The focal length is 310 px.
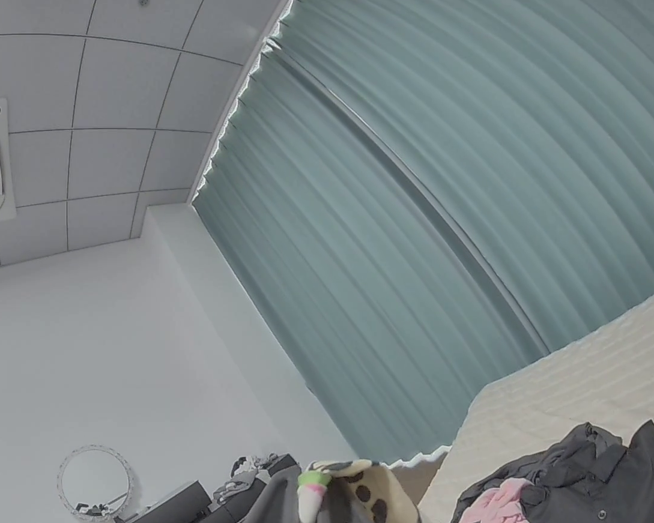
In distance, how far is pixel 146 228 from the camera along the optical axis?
8.614 feet

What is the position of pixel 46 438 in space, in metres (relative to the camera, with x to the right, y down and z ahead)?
(-1.790, 1.061, 1.296)

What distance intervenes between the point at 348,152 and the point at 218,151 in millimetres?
1308

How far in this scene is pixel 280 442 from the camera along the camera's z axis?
1953 millimetres

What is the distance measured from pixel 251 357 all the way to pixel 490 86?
88.14 inches

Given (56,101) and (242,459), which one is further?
(242,459)

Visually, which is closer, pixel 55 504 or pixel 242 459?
pixel 55 504

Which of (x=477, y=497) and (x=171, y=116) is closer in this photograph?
(x=477, y=497)

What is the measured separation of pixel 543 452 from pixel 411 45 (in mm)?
1786

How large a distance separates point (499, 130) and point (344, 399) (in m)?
1.94

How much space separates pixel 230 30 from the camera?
1.80 meters

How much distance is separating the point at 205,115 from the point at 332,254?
1489 millimetres

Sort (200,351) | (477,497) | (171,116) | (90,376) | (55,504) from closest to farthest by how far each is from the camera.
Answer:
(477,497), (55,504), (90,376), (171,116), (200,351)

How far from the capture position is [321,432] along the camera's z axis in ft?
7.01

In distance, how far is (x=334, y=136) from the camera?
184.1 centimetres

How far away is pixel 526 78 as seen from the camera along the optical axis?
3.906ft

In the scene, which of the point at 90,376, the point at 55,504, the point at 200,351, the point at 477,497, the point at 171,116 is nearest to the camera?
the point at 477,497

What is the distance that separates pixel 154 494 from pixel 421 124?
2.73 meters

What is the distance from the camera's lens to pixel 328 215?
1968mm

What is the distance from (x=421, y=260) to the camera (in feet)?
5.43

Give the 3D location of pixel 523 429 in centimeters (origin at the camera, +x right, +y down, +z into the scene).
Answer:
(58.7, 45.9, 73.9)

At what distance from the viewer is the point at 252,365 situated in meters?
2.18

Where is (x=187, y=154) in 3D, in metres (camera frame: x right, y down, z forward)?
(-1.148, -0.930, 2.443)
